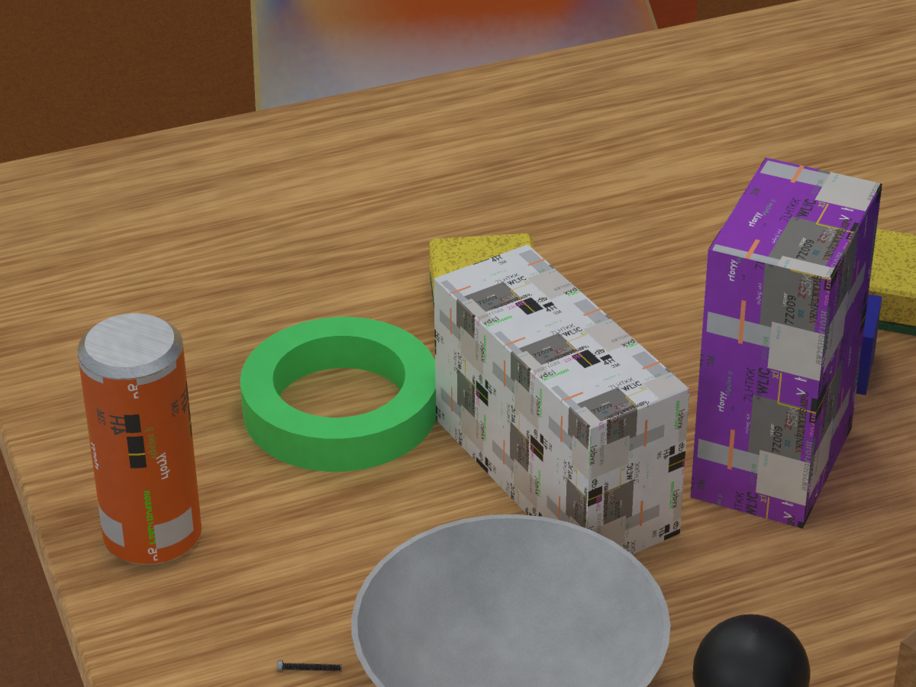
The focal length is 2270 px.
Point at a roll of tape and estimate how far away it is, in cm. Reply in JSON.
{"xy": [345, 433], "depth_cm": 126.0}
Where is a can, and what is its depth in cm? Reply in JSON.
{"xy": [140, 438], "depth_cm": 115.4}
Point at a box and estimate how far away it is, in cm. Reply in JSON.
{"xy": [559, 400], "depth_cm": 116.1}
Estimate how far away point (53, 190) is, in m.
1.501
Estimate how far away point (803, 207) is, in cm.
117.8
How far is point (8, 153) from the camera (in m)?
3.128
